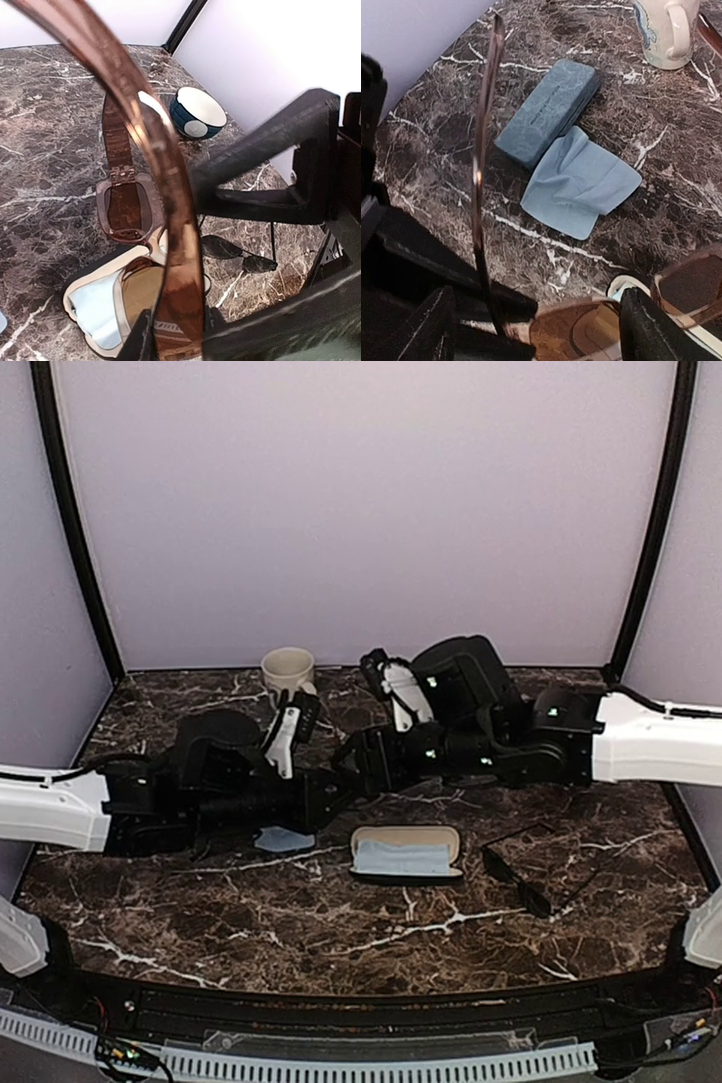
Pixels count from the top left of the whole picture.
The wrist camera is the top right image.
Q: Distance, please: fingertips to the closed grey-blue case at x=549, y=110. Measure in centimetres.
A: 30.1 cm
